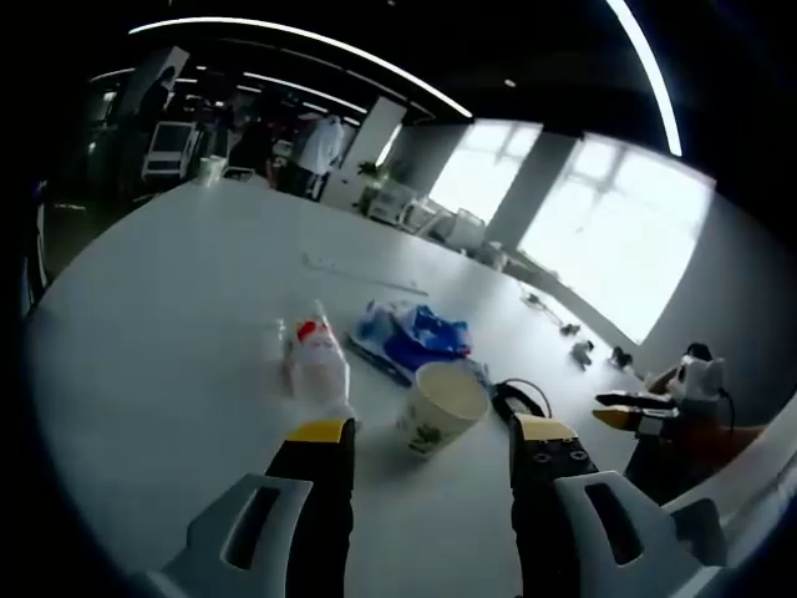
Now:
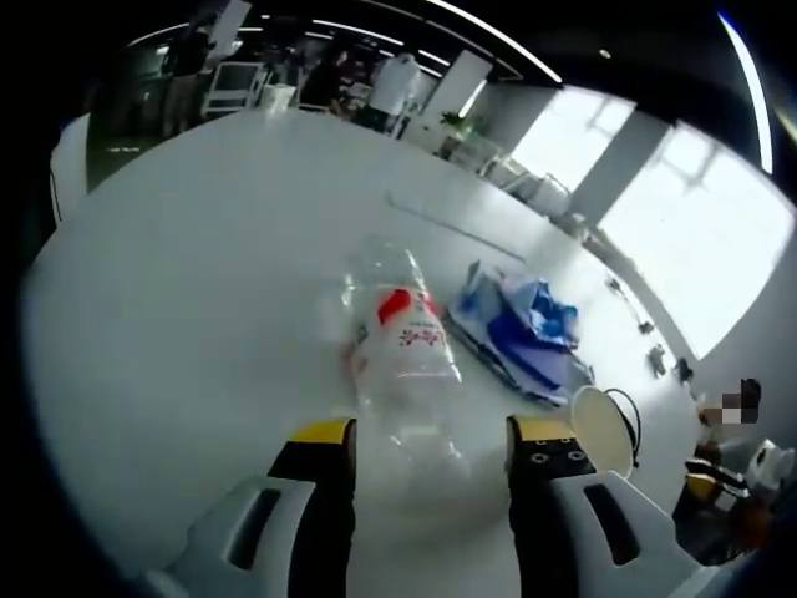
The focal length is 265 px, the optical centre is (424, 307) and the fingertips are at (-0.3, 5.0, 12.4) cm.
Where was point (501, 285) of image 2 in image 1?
[393, 314]
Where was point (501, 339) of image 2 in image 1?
[395, 352]
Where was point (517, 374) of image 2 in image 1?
[409, 374]
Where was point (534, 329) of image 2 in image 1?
[422, 342]
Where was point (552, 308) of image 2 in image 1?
[441, 325]
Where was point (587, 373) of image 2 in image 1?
[480, 369]
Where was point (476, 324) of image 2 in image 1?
[373, 343]
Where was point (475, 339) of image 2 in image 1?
[371, 353]
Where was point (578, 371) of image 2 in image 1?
[472, 370]
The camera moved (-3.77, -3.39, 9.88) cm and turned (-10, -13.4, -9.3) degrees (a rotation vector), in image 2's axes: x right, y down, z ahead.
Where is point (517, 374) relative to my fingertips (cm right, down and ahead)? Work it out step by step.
In image 1: (409, 374)
Lens distortion: too large to triangulate
Estimated depth ~ 23.6 cm
Right of the camera ~ 8.8 cm
Down from the camera ~ 6.3 cm
From the fingertips = (right, down, depth) - fingertips = (8.8, 6.3, 23.6) - (-0.3, 5.0, 12.4) = (9.1, 1.3, 11.2) cm
If I closed now, would that point be between the fingertips? no
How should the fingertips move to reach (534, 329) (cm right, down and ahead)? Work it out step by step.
In image 1: (422, 342)
Lens distortion: too large to triangulate
Estimated depth ~ 26.8 cm
Right of the camera ~ 11.8 cm
Down from the camera ~ 2.4 cm
From the fingertips = (right, down, depth) - fingertips = (11.8, 2.4, 26.8) - (-0.3, 5.0, 12.4) = (12.1, -2.6, 14.4) cm
If I closed now, would that point be between the fingertips? no
